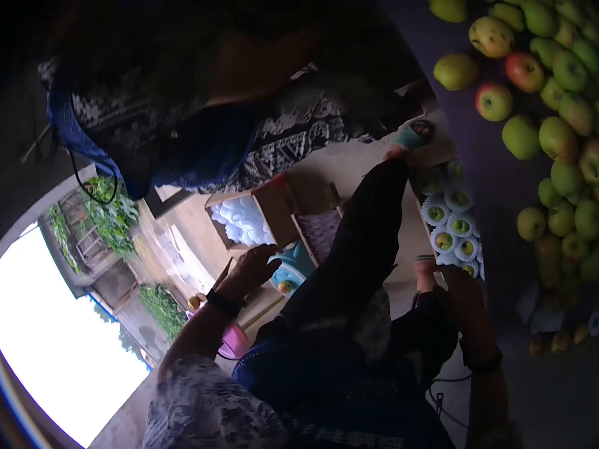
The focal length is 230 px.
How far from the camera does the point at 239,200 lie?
3.480 ft

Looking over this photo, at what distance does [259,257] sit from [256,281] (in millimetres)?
46

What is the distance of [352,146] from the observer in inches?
34.26

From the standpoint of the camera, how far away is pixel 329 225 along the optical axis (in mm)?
747

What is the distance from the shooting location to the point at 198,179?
47.4cm

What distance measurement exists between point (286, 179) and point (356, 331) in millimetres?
841

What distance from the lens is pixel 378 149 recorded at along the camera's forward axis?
76.7 centimetres

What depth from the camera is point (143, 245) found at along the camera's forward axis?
4.069 meters

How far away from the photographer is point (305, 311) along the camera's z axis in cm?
34.6

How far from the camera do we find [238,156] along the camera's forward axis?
451 mm

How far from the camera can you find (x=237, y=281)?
405 mm

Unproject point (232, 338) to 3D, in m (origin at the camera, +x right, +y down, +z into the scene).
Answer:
(-0.357, 0.579, 1.041)

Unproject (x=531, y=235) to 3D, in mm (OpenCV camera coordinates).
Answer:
(399, 14, 243)

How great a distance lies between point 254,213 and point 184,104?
89.1cm

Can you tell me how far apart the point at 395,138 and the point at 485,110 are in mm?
504

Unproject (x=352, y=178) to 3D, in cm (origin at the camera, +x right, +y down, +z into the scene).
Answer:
(21.7, -19.2, 92.7)
